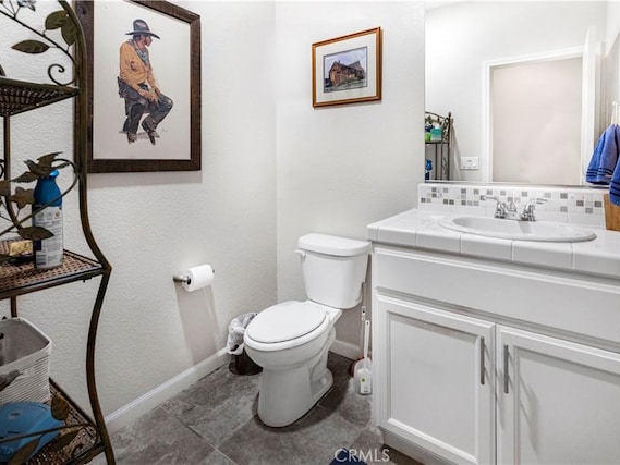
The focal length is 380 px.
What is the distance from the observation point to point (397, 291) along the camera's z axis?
1.41 m

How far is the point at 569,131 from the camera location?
1561 mm

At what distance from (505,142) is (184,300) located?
1.68m

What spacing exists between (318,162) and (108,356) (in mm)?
1436

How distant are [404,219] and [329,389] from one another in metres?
0.95

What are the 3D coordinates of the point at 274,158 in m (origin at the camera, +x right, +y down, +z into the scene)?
(-0.22, -0.46, 2.39)

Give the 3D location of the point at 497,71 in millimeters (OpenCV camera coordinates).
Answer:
(842, -724, 1715)

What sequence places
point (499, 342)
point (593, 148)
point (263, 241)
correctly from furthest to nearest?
1. point (263, 241)
2. point (593, 148)
3. point (499, 342)

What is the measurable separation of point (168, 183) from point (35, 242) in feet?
2.85

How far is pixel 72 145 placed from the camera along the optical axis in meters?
1.43

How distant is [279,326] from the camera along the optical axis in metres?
1.69

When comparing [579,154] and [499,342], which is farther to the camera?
[579,154]

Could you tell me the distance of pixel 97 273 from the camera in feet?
3.13

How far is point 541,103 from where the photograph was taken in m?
1.61

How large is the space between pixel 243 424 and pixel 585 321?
1369 mm

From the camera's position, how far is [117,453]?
1.51 metres

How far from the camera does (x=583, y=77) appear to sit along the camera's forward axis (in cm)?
153

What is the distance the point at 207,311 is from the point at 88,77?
1.20m

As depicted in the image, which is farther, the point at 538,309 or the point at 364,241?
the point at 364,241

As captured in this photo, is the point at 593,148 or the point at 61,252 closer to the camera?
the point at 61,252

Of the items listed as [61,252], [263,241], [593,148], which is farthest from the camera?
[263,241]

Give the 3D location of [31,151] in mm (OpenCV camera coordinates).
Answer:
(-954, -276, 1309)

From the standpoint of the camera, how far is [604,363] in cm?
105
